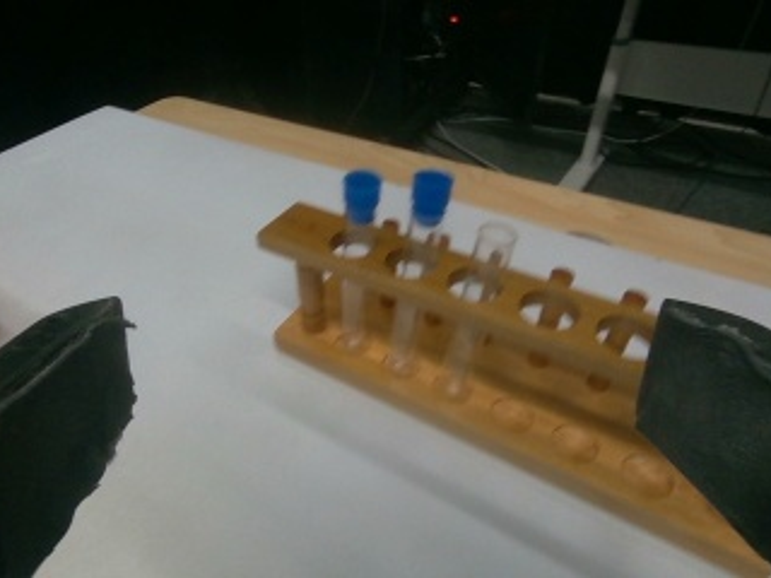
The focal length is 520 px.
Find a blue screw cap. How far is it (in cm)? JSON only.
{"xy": [434, 181], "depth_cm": 20.7}
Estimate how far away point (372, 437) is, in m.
0.264
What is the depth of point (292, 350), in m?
0.301
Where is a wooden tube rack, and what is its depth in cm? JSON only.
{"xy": [545, 413], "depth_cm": 25.1}
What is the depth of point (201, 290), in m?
0.359
